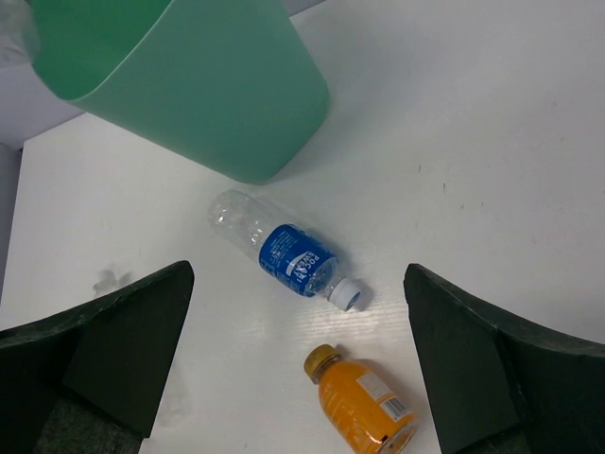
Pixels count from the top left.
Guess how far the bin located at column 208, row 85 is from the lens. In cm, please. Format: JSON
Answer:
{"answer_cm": 32.5}
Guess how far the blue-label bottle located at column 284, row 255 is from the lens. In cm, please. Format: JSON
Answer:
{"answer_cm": 39.9}
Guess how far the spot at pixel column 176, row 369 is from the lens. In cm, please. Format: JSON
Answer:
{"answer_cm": 49.9}
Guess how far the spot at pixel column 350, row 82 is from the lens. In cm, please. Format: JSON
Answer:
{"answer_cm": 48.8}
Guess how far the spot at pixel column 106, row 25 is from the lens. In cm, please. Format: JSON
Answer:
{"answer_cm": 40.9}
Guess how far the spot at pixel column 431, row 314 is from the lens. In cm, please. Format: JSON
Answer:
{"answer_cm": 11.4}
